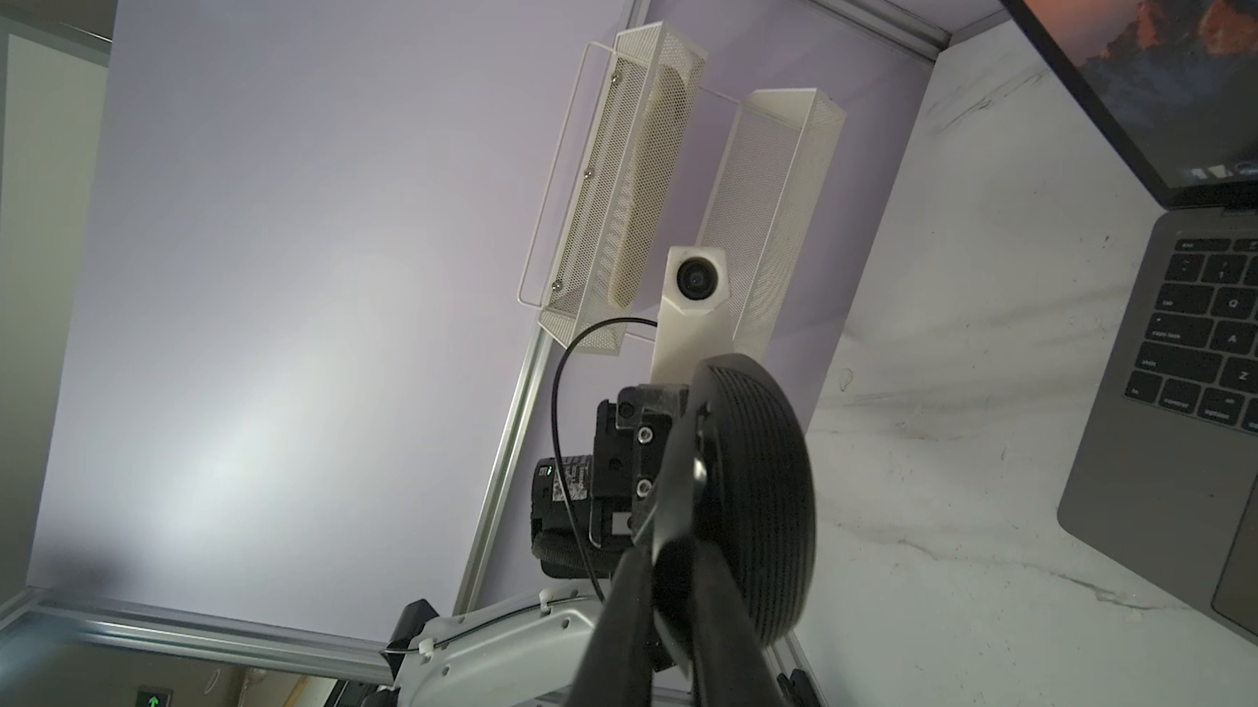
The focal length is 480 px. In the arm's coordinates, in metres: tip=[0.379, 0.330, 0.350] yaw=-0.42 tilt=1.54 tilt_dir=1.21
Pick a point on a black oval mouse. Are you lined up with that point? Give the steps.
Black oval mouse: pixel (762, 496)
Going straight down, the gripper lands at: (778, 601)
Gap right in the picture ≈ 0.015 m (measured in the arm's xy plane; from this camera angle, the point appears left of the landing spot)
Gap up in the picture ≈ 0.010 m
Picture right, in the arm's axes = (cos(yaw), sin(yaw)) = (cos(-0.42), sin(-0.42)) = (0.913, -0.408)
Picture up, in the arm's axes = (-sin(yaw), cos(yaw)) = (0.408, 0.913)
Move = gap right × picture right + gap up × picture up = 0.015 × (0.913, -0.408) + 0.010 × (0.408, 0.913) = (0.018, 0.003) m
Goal = tip + move = (0.379, 0.330) + (0.018, 0.003) = (0.397, 0.333) m
Distance to move = √(0.018² + 0.003²) = 0.018 m
Lined up (within 0.02 m)? 0.018 < 0.02, so yes
